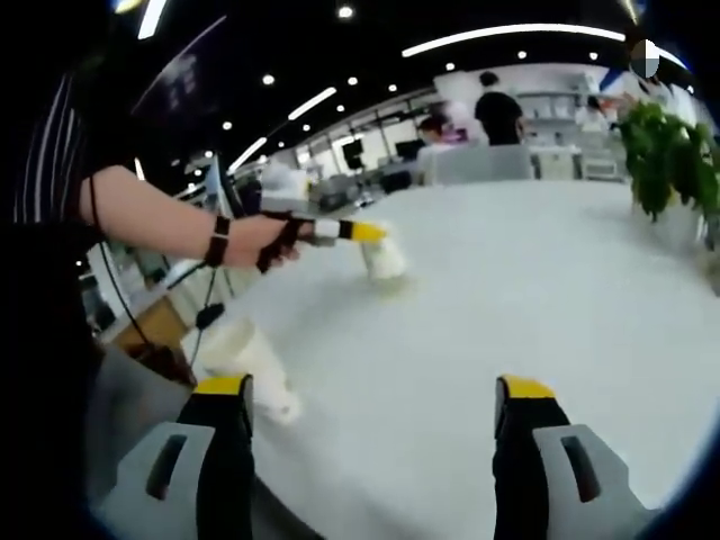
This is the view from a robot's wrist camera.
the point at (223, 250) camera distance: 0.28 meters.
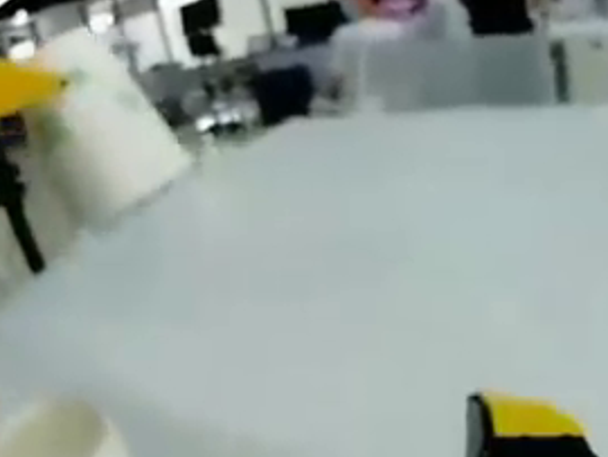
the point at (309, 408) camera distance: 0.35 meters.
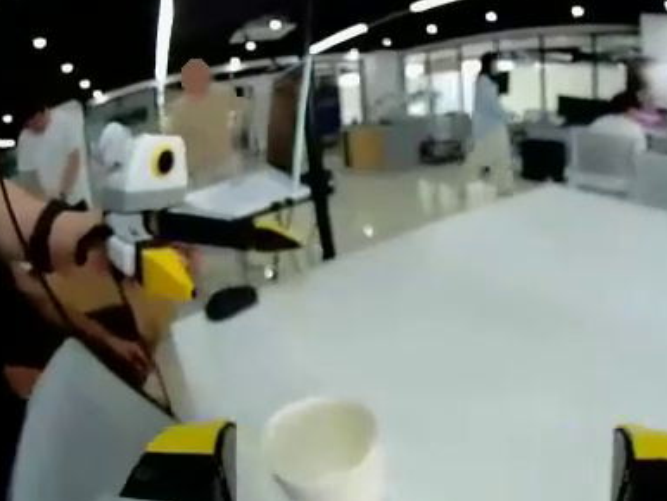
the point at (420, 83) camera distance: 5.36 meters.
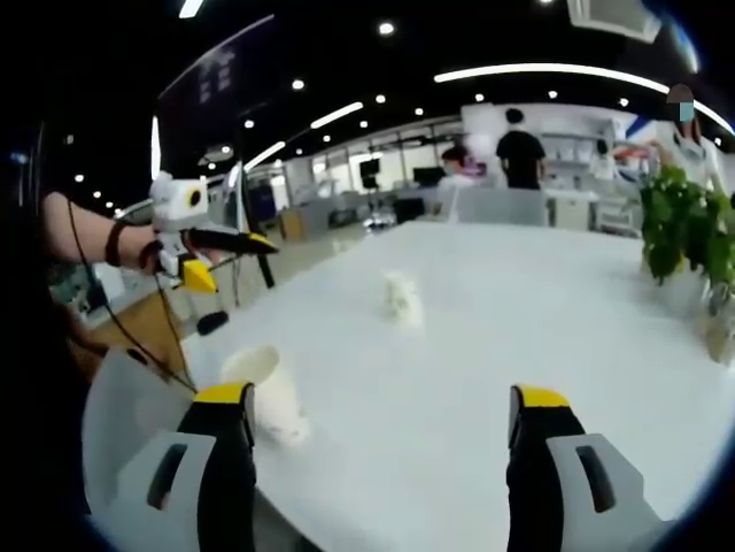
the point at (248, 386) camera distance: 0.09 meters.
